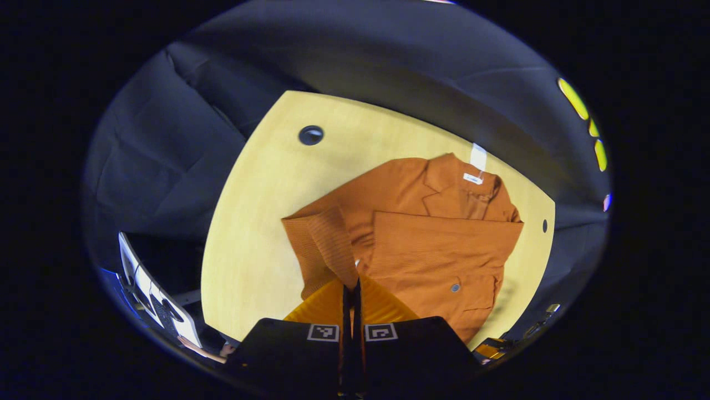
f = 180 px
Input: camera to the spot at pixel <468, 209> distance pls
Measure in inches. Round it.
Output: about 13 inches
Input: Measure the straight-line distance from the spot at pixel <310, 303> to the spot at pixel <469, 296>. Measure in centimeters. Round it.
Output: about 41 centimeters
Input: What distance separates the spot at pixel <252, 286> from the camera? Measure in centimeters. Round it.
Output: about 28 centimeters
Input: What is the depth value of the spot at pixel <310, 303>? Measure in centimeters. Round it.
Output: about 9 centimeters
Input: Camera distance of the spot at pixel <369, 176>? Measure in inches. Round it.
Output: about 13 inches
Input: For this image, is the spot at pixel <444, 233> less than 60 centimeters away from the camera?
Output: yes
